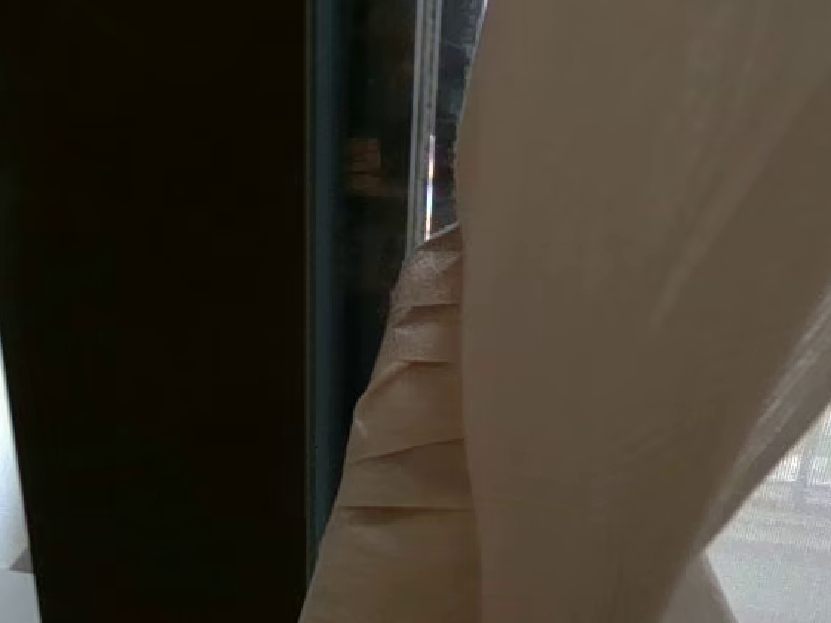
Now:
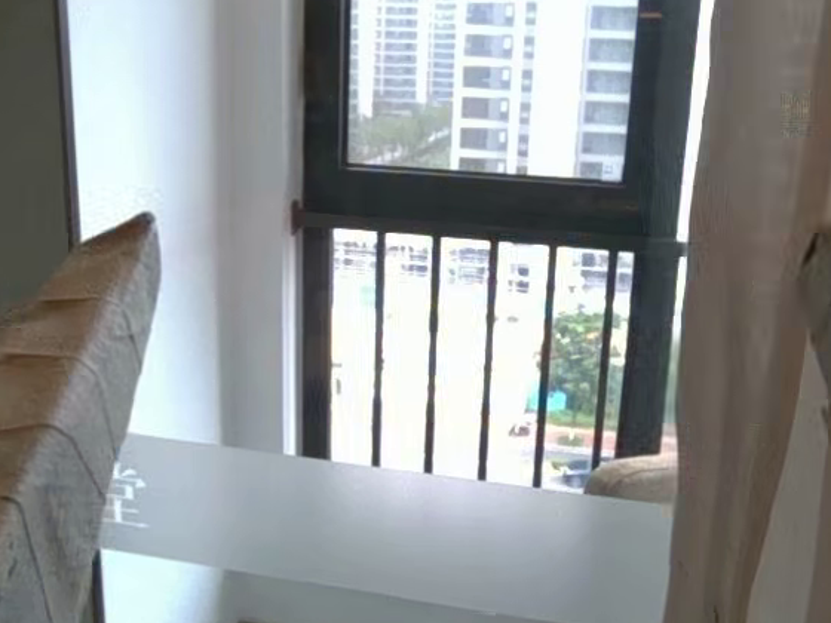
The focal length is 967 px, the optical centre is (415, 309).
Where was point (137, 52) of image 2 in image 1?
out of view
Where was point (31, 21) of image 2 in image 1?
out of view
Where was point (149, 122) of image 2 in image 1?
out of view
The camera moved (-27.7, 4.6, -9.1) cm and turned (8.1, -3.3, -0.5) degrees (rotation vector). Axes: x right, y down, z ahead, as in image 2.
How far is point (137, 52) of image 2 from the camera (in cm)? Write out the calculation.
In image 1: out of view, so can't triangulate
Estimated depth ≈ 149.4 cm
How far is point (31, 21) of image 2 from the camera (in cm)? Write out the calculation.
In image 1: out of view, so can't triangulate
Estimated depth ≈ 130.1 cm
